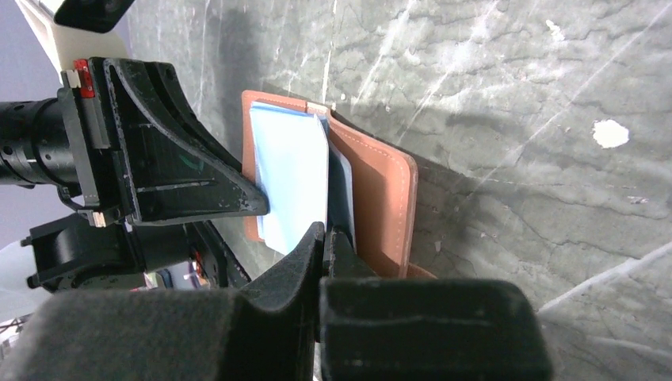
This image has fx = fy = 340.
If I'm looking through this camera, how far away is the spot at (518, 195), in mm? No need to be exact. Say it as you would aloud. one hundred six millimetres
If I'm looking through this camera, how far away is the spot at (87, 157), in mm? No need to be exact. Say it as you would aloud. one hundred ninety-five millimetres
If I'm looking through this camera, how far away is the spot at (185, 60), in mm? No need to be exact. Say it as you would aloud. three hundred thirty-five millimetres
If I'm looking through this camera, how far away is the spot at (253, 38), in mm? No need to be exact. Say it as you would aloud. two hundred fifteen millimetres
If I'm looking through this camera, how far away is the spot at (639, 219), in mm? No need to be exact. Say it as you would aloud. eighty-three millimetres
